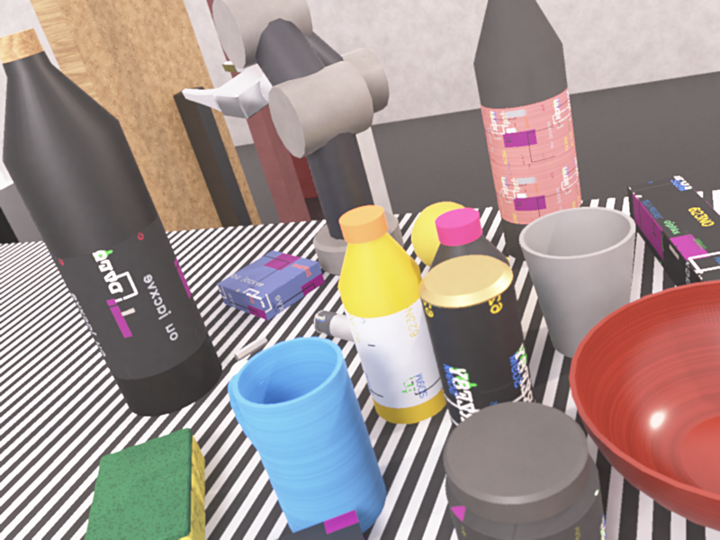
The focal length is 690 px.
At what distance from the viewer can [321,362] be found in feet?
1.389

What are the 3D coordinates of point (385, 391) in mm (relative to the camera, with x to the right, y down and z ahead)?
(18, 85, 482)

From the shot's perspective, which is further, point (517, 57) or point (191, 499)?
point (517, 57)

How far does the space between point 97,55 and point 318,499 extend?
1.800 metres

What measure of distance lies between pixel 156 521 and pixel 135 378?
0.167 meters

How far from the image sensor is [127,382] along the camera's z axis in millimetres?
569

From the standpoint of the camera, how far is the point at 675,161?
2.532 metres

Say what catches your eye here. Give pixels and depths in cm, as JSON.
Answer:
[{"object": "mug", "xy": [309, 432], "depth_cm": 37.4}, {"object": "jar", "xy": [522, 476], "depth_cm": 28.6}, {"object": "bottle", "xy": [388, 319], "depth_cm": 45.1}]

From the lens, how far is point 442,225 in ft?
1.491

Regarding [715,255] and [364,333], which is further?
[715,255]

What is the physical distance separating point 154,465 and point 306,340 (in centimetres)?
15.0

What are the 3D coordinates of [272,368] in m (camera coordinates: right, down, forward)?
(-0.054, 0.061, 0.424)

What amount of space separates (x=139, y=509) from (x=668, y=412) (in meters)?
0.336

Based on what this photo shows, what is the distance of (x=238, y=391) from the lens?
39.0 centimetres

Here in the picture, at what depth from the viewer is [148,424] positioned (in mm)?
574

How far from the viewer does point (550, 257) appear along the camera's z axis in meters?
0.461

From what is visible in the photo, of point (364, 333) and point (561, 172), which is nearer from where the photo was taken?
point (364, 333)

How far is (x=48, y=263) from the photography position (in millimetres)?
1004
